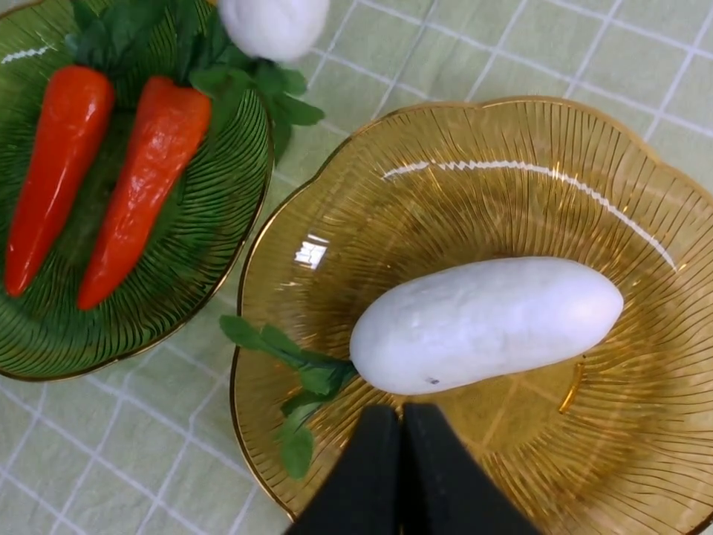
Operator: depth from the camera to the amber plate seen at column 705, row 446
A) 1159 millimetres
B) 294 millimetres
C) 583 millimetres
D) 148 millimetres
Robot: B
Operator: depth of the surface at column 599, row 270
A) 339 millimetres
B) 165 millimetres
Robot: A
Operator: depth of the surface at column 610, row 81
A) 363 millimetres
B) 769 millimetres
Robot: A
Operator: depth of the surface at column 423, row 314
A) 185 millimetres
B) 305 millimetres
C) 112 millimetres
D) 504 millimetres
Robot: B
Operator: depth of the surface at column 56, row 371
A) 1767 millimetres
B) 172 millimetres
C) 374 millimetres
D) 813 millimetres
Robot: C
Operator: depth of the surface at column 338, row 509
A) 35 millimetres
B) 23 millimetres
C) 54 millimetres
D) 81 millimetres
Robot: D
